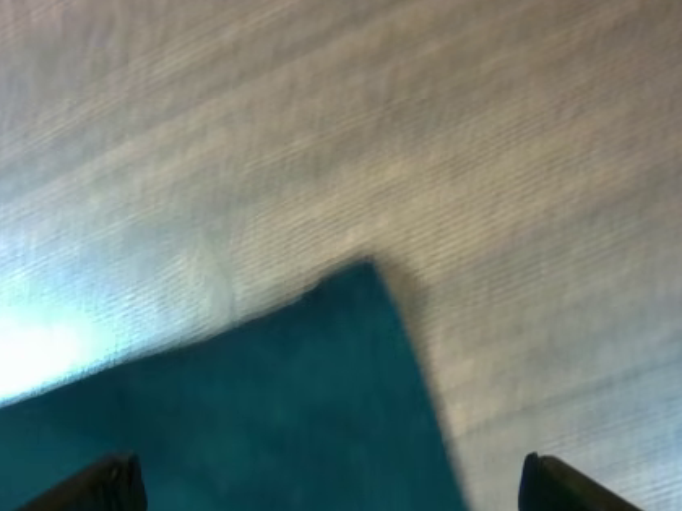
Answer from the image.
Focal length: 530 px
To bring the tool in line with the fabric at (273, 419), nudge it left.
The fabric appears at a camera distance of 19.2cm.
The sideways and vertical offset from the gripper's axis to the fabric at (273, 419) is 2.1cm left and 5.3cm down.
